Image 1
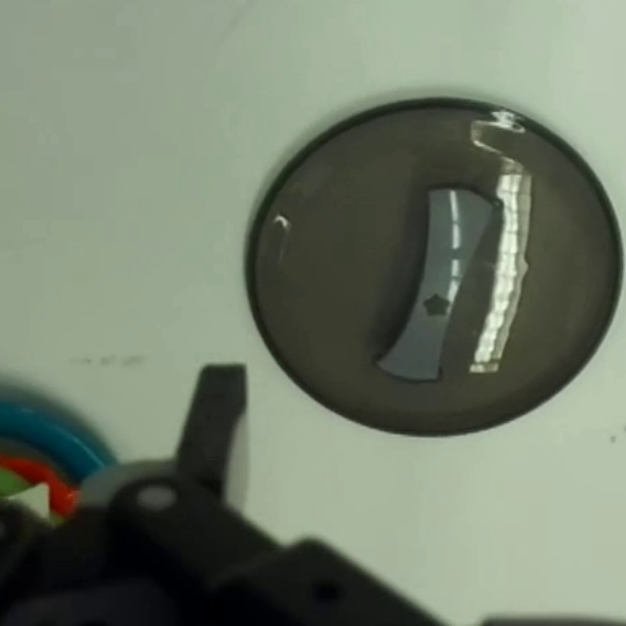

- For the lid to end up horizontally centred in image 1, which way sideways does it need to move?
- Left.
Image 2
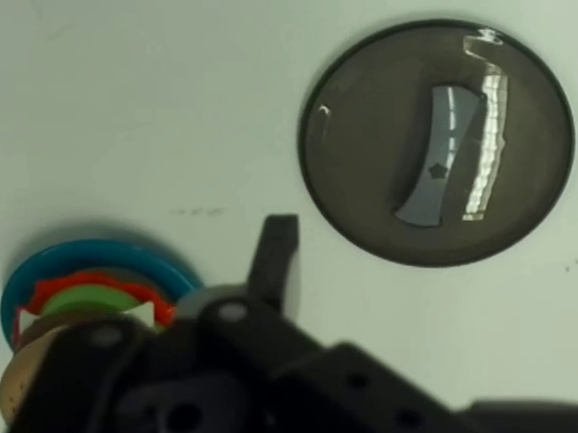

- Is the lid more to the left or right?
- Right.
